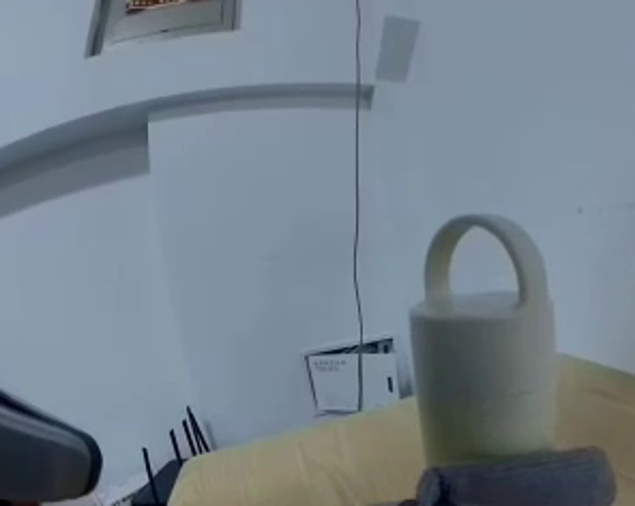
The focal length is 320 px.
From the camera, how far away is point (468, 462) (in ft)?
0.320

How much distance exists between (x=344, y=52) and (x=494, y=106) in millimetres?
569

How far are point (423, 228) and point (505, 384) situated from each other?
891 mm

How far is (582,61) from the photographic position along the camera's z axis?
1.193 feet

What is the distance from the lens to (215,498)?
274 millimetres

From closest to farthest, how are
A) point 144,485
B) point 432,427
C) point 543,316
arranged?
point 543,316 → point 432,427 → point 144,485

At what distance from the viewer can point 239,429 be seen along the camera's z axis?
95.9 cm

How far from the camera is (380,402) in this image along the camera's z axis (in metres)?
0.879

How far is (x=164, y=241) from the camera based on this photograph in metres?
0.961

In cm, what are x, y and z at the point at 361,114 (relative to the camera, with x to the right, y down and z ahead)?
(12.0, -43.7, 102.8)

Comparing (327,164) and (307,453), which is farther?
(327,164)

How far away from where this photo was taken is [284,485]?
0.899 ft

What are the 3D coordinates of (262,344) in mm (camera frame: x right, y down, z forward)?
(-173, 267, 979)

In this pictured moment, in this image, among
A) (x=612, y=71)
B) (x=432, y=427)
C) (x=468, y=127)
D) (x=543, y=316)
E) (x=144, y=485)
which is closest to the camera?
(x=543, y=316)

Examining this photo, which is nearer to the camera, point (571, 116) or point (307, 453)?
point (307, 453)

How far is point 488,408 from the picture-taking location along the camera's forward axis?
0.088m

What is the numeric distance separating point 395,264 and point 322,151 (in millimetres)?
414

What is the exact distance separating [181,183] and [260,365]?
1.886 ft

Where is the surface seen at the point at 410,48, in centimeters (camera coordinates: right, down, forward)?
(23.8, -63.3, 92.5)

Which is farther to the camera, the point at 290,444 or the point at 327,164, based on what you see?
the point at 327,164

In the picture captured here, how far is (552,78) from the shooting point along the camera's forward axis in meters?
0.427

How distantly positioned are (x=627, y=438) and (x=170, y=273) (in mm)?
1069

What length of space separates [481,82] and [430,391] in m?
0.715
